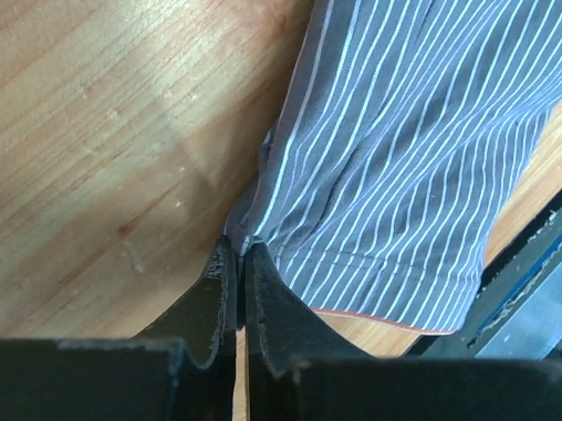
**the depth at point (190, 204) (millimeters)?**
134 mm

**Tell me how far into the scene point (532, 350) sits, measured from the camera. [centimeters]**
71.1 cm

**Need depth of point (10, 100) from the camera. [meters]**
0.088 m

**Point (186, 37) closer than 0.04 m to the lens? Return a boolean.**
false

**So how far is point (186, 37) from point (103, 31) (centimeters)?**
2.0 cm

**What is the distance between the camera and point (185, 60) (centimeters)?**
10.9 cm

